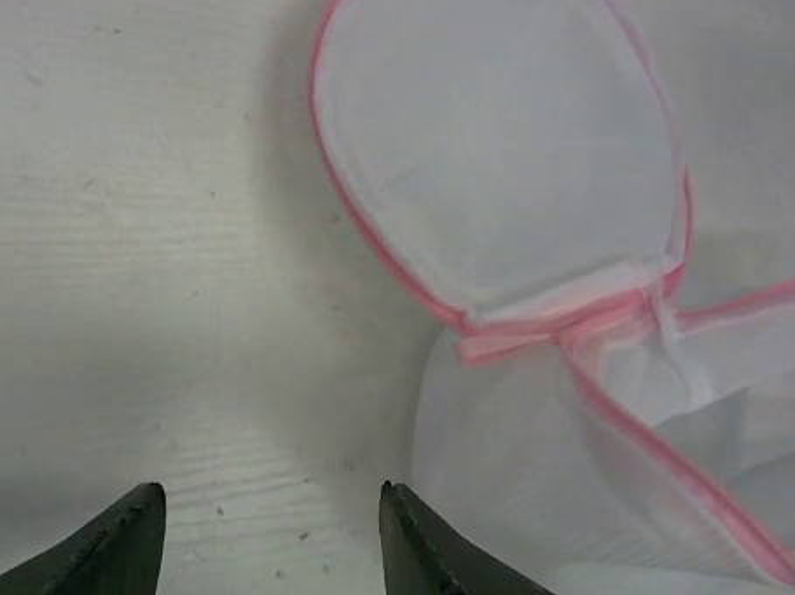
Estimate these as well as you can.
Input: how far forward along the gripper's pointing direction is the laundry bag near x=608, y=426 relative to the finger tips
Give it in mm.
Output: 18
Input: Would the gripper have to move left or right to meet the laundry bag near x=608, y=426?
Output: right
